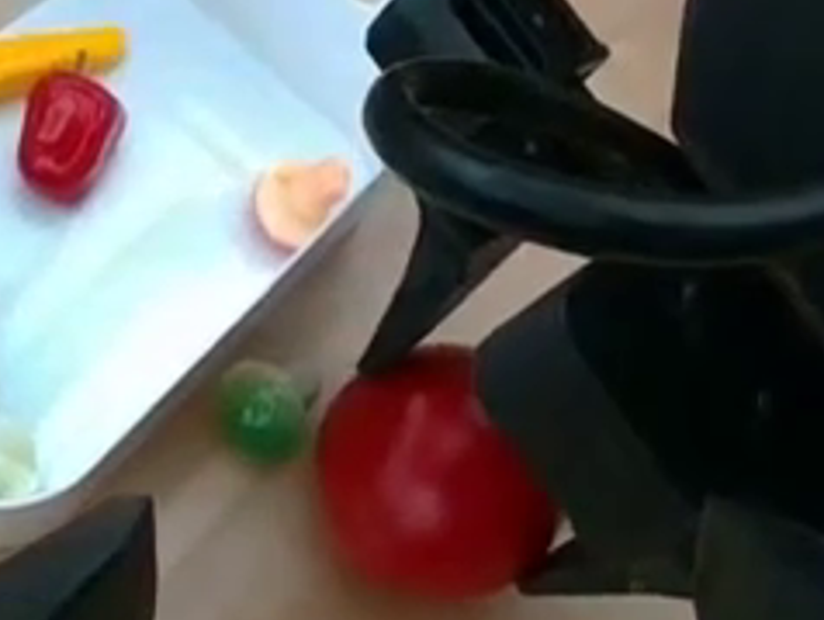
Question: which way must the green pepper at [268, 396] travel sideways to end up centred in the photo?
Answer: right

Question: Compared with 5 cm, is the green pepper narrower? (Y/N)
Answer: Y

